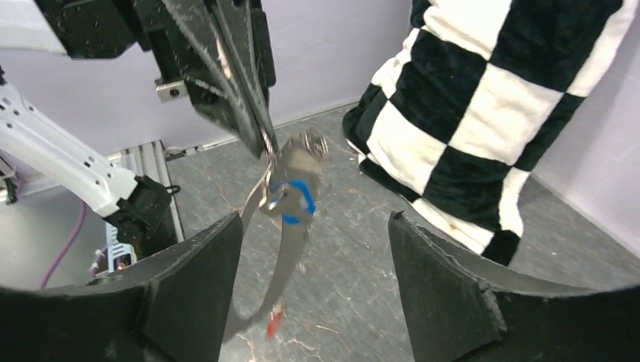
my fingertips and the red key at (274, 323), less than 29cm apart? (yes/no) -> No
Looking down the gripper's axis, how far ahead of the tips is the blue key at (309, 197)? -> The remaining forward travel before the fingers are even with the blue key at (309, 197) is 1.1in.
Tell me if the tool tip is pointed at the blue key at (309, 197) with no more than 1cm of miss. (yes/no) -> No
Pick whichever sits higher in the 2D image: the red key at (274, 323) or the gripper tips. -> The gripper tips are higher in the 2D image.
